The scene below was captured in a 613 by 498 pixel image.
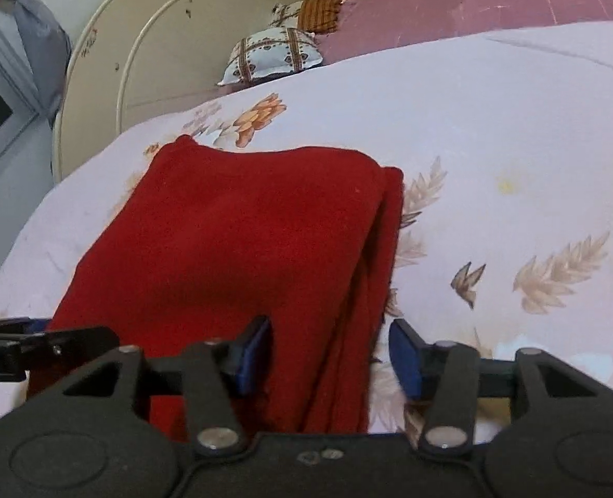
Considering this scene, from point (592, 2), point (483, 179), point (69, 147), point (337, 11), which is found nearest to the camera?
point (483, 179)

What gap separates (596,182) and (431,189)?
98mm

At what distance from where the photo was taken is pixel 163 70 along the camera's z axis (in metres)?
1.320

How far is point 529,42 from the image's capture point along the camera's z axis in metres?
0.271

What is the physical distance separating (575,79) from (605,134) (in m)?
0.072

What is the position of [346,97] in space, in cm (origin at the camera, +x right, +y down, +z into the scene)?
(3.5, -13.9, 34.3)

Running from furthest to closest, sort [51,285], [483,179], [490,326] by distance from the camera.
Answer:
1. [51,285]
2. [483,179]
3. [490,326]

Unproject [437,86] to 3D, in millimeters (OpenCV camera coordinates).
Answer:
(105, -133, 289)

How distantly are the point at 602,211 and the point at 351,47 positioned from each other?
52.32 inches

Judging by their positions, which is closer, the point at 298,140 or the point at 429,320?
the point at 429,320

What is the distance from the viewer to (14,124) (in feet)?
3.214

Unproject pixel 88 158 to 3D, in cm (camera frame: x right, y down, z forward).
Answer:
(-71.0, -28.7, 110.6)

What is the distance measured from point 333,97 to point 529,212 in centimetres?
23.6

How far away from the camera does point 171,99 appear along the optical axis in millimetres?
1360

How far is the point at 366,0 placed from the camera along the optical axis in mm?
1712

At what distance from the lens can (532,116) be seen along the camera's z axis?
0.214 meters

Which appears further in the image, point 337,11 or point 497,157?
point 337,11

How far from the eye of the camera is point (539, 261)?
0.154 meters

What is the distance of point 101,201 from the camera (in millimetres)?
494

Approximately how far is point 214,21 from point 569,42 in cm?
162.6

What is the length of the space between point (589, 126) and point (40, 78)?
131.5 centimetres

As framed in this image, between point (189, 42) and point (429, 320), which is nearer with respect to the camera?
point (429, 320)

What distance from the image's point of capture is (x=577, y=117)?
7.53 inches
